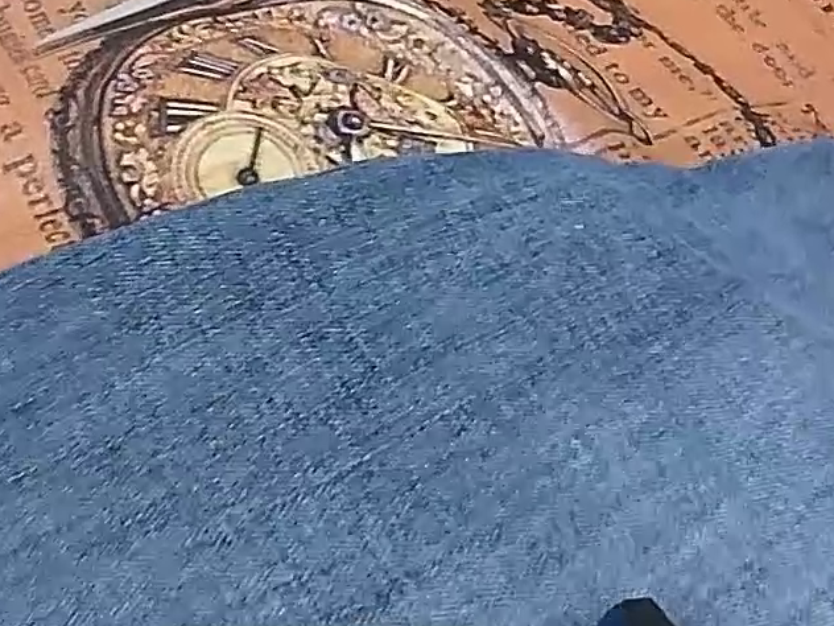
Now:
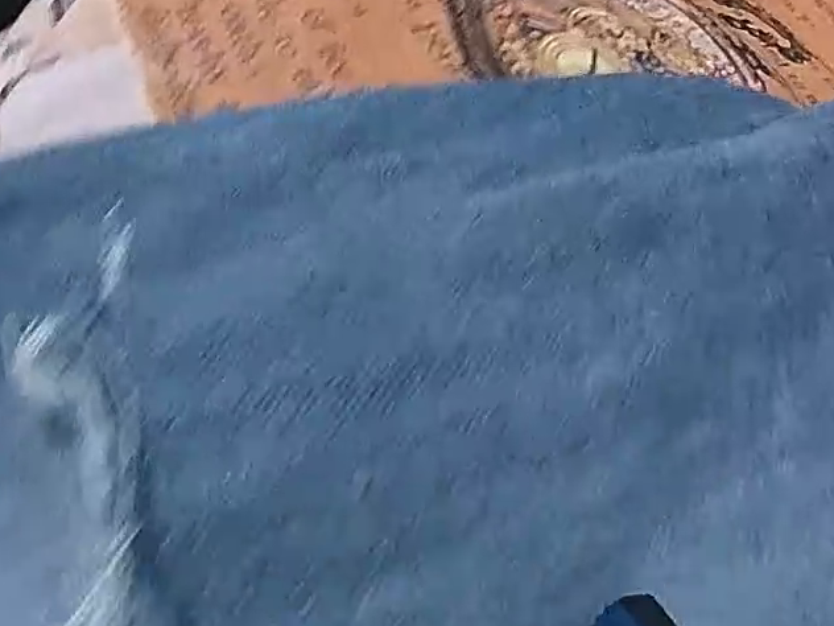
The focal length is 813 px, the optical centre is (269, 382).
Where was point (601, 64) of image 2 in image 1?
[266, 150]
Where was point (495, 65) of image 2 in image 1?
[103, 195]
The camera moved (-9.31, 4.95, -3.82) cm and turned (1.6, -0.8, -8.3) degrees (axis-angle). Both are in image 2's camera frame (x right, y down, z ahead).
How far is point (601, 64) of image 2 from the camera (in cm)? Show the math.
Match in image 1: (266, 150)
Lens distortion: too large to triangulate
Depth ~ 22.2 cm
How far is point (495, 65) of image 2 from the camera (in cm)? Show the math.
Match in image 1: (103, 195)
Lens distortion: too large to triangulate
Depth ~ 21.4 cm
